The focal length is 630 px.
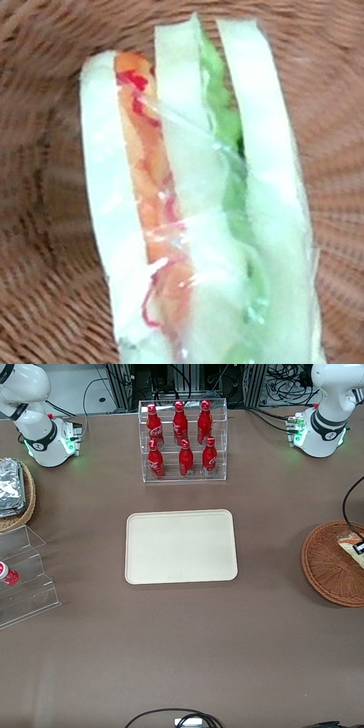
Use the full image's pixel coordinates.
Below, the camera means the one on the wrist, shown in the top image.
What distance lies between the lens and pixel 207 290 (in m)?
0.12

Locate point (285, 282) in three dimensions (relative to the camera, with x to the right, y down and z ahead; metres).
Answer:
(0.021, 0.021, 0.126)

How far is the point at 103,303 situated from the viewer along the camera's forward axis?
0.38 m

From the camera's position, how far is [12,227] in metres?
0.37

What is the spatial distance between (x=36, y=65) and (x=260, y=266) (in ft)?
0.82

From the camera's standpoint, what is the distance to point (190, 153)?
139mm

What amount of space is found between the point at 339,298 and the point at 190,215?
240 millimetres

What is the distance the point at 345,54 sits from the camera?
1.050ft

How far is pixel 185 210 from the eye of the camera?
0.433 feet

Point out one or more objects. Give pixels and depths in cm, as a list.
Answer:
- sandwich (197,272): 12.5 cm

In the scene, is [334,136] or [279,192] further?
[334,136]

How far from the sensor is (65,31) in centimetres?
33.7

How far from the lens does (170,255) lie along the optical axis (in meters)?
0.13

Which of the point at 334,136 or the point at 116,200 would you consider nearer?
the point at 116,200

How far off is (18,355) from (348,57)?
0.797ft

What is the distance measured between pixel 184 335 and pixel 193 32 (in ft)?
0.27

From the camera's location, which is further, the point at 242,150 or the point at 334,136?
the point at 334,136

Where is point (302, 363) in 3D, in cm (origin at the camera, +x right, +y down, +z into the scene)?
(2.4, 3.5, 12.0)
